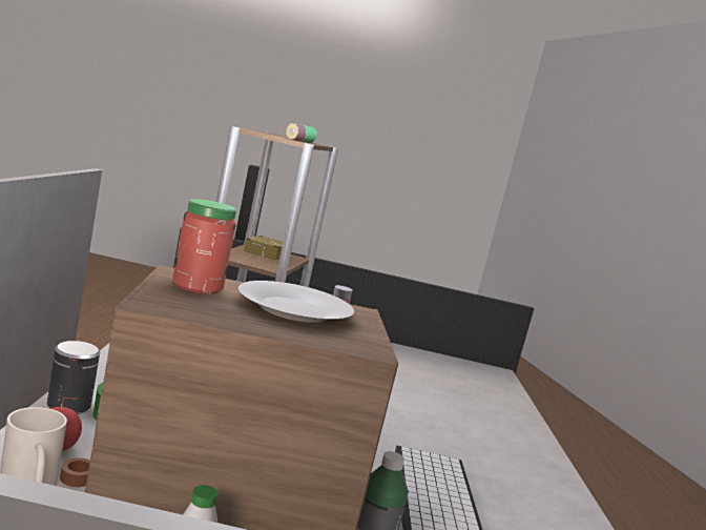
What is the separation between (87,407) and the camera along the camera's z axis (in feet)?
3.857

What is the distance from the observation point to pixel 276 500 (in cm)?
87.5

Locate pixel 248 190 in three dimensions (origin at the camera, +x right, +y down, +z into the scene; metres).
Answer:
(-0.401, -0.284, 2.592)

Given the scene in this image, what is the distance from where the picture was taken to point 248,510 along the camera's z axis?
0.875 metres

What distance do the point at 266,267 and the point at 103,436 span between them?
0.595 m

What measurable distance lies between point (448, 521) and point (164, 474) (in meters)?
0.467

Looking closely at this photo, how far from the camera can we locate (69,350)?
1.146 meters

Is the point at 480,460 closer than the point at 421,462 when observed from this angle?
No

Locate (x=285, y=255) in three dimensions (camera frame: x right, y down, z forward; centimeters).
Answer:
(-13.4, -2.0, 133.4)

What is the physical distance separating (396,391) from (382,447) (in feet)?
1.067

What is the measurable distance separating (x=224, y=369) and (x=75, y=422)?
0.348m

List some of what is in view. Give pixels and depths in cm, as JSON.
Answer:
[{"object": "jar", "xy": [204, 246], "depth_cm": 93.8}, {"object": "can", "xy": [74, 375], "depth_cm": 113.8}, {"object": "keyboard", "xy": [436, 492], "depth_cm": 116.0}, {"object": "box", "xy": [264, 246], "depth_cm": 148.0}]

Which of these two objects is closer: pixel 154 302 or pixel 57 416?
pixel 154 302

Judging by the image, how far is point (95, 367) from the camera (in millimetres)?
1165

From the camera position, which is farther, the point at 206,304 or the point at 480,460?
the point at 480,460

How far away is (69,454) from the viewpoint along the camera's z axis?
3.400ft

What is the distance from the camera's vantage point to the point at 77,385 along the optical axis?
3.756 ft

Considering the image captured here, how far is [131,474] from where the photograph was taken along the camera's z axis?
33.63 inches
